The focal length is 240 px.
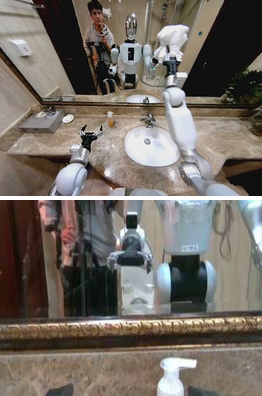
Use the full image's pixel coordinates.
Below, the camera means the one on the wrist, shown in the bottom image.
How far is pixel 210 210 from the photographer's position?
939mm

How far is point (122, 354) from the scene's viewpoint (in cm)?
45.7

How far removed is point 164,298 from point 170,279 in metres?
0.057

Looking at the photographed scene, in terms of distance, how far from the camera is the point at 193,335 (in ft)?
1.476

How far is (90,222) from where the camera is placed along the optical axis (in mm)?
1360

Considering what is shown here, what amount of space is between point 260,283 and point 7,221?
2.226 m

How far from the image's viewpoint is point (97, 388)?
46.6 centimetres

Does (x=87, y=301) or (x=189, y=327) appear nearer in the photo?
(x=189, y=327)

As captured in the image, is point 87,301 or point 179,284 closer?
point 179,284

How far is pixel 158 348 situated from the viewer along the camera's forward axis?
1.494 ft

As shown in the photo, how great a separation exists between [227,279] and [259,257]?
161.0 cm

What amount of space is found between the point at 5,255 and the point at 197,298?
1303mm

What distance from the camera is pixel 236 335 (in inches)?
17.69

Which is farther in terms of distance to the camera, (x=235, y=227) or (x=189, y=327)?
(x=235, y=227)

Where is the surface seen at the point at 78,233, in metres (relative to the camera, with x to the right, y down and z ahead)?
(-0.295, -0.268, 1.357)

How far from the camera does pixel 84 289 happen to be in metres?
1.412

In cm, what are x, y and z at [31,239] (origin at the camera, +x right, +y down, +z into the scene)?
(-69.2, -30.6, 166.7)
